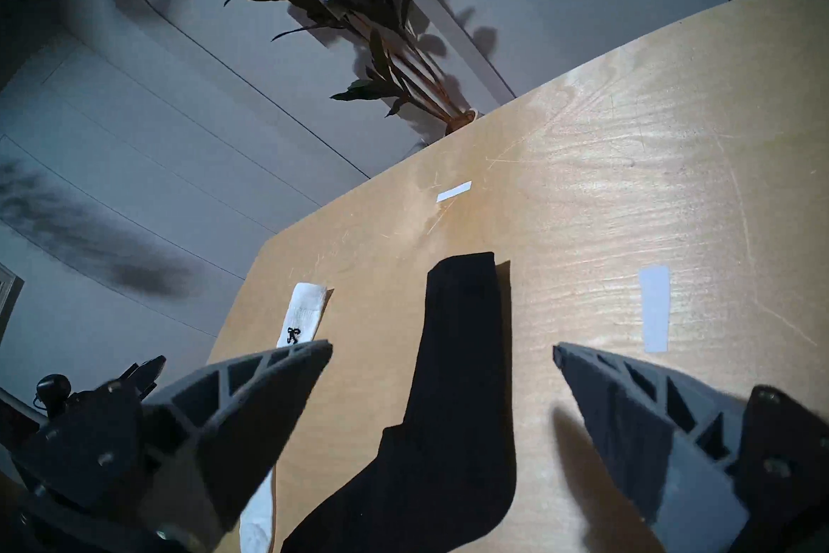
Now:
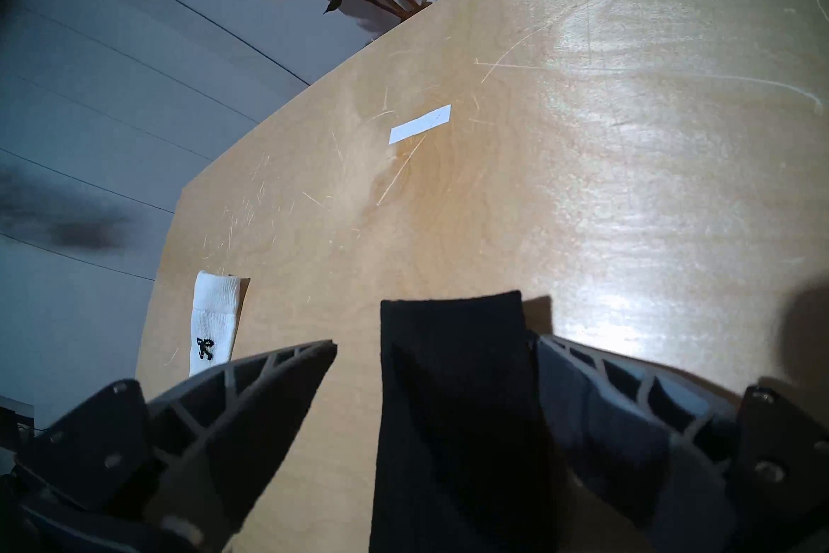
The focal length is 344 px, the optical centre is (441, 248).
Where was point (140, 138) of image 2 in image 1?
[213, 204]
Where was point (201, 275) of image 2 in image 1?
[299, 284]
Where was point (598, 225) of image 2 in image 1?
[531, 226]
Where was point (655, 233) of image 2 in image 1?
[553, 226]
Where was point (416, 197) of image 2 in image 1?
[449, 226]
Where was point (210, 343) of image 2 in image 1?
[297, 331]
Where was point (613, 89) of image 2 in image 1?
[545, 168]
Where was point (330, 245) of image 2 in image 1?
[396, 258]
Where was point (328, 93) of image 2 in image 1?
[398, 175]
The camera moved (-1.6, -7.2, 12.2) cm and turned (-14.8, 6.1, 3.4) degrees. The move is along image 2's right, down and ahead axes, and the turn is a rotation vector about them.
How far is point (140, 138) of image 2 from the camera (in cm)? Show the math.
Same point in image 1: (213, 204)
Lens distortion: too large to triangulate
Depth by eye ≈ 168.2 cm
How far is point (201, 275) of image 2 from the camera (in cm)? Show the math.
Same point in image 1: (299, 284)
Lens distortion: too large to triangulate
Depth by eye ≈ 27.0 cm
